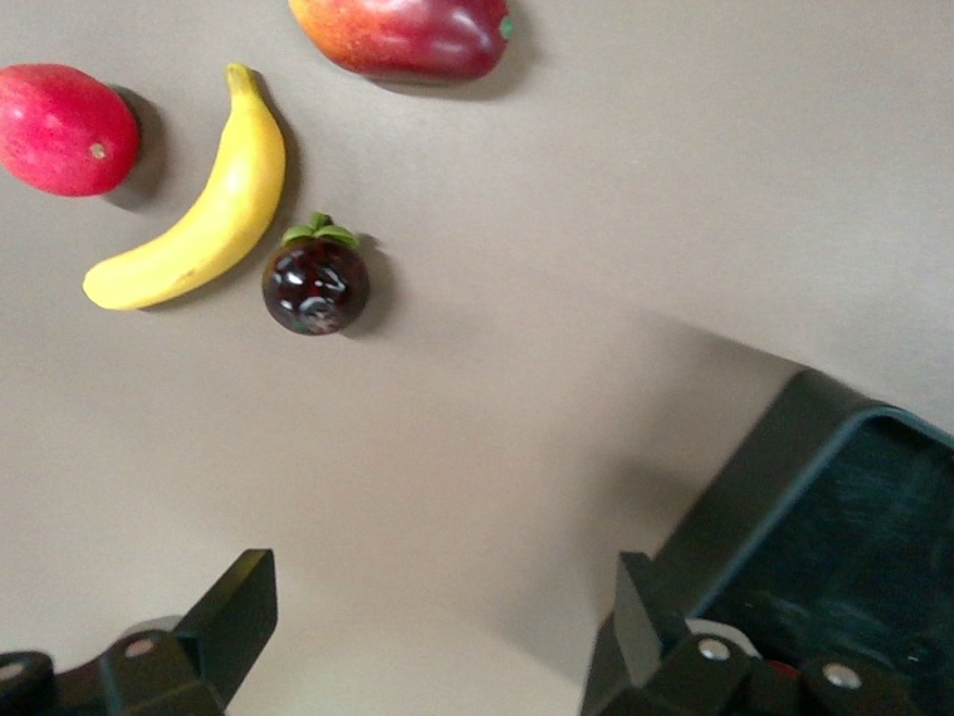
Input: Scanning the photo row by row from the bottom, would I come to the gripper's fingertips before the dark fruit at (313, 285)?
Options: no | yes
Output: yes
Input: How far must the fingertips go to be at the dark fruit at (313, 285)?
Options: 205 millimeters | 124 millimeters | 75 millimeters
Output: 205 millimeters
